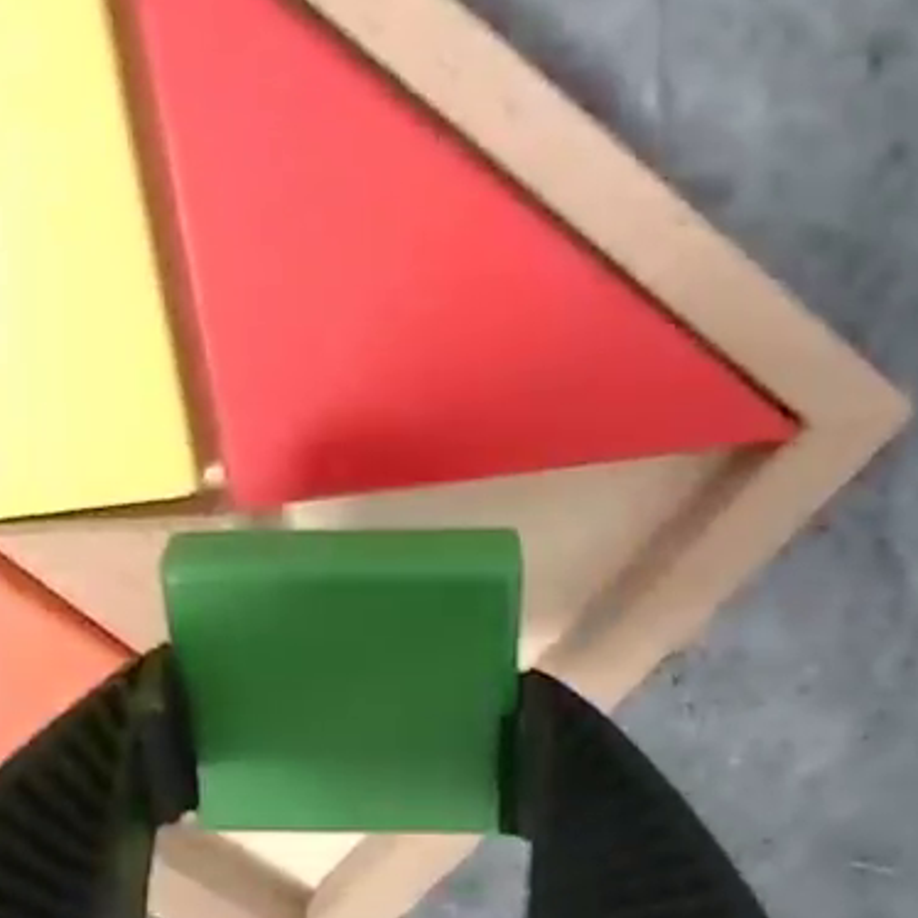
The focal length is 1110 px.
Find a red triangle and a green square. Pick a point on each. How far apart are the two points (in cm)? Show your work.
Red triangle: pixel (396, 254), depth ≈ 12.9 cm
Green square: pixel (344, 671), depth ≈ 12.1 cm
Offset across the image ≈ 4.8 cm
Depth offset = 12.9 - 12.1 = 0.8 cm
Straight-line distance = sqrt(offset across the image^2 + depth offset^2) = sqrt(4.8^2 + 0.8^2) = 4.9 cm
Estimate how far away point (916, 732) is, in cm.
16.4
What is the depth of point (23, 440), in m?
0.139
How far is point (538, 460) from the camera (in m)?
0.137
